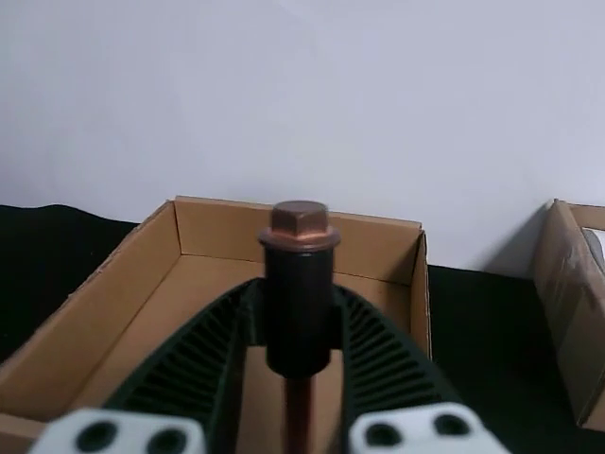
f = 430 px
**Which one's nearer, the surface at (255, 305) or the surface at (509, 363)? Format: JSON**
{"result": "surface at (255, 305)"}

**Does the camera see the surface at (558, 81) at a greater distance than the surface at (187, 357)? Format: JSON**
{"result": true}

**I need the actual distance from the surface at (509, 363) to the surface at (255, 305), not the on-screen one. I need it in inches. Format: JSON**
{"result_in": 7.3}

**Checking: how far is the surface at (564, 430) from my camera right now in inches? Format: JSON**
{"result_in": 7.9}

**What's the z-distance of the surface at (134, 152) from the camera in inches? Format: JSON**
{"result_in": 12.7}

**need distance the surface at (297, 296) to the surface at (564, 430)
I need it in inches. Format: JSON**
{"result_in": 6.8}

